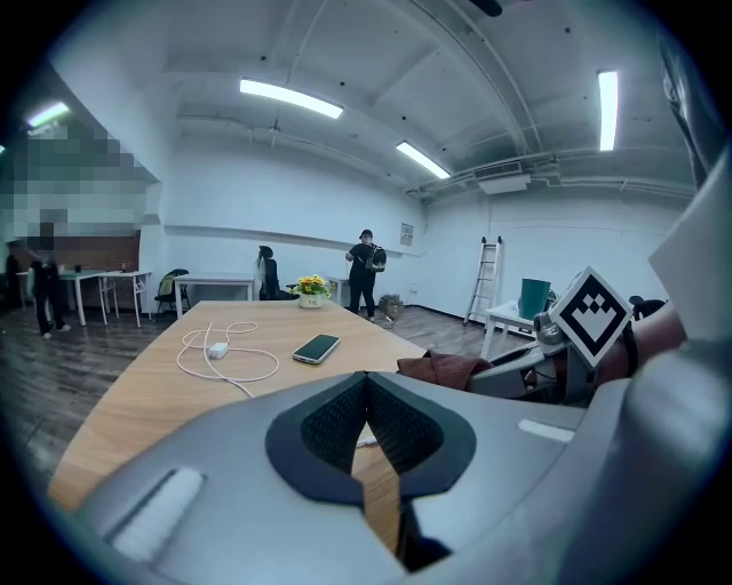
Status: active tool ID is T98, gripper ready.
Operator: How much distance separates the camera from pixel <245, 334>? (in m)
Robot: About 0.49 m.
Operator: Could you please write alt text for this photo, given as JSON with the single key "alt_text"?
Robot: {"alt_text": "Fisheye view from a gripper over a wooden table with a smartphone, a white cable and a pot of yellow flowers, in a room with people in the background."}
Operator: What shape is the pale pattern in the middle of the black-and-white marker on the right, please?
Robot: A pixelated heart-like shape.
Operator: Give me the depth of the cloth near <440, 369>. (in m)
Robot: 0.18 m.
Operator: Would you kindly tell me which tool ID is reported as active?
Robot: The active tool ID is T98.
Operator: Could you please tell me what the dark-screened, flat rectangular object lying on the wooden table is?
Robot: It is a smartphone.
